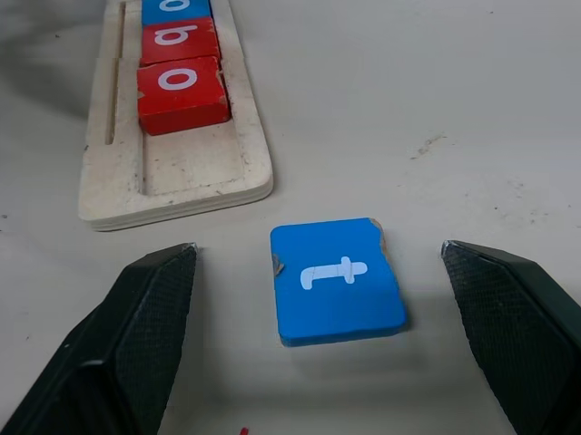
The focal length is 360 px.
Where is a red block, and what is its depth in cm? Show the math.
Location: (182, 92)
Opposite edges: (138, 102), (223, 86)
Size in pixels = √((223 - 138)² + (102 - 86)²) = 86 px
Physical size ≈ 3.0 cm
Depth = focal length × physical size / size in pixels = 360 × 3.0 / 86 = 12.6 cm
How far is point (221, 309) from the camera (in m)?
0.093
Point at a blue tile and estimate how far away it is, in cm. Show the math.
Location: (336, 285)
Opposite edges: (332, 221), (344, 340)
Size in pixels = √((344 - 332)² + (340 - 221)²) = 120 px
Physical size ≈ 3.1 cm
Depth = focal length × physical size / size in pixels = 360 × 3.1 / 120 = 9.3 cm
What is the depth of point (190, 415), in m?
0.079
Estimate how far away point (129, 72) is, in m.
0.144
